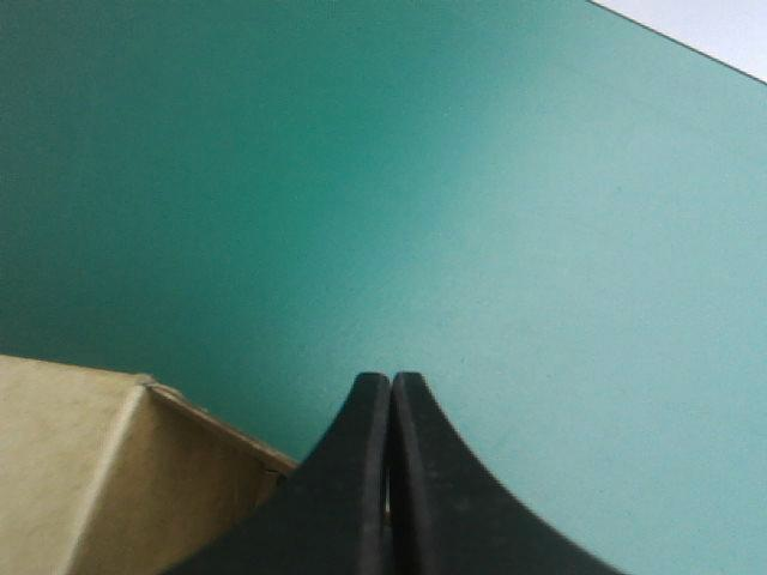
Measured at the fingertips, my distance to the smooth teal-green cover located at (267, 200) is 9.9 inches.
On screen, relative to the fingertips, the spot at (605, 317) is higher.
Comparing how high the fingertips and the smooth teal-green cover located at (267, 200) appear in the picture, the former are lower.
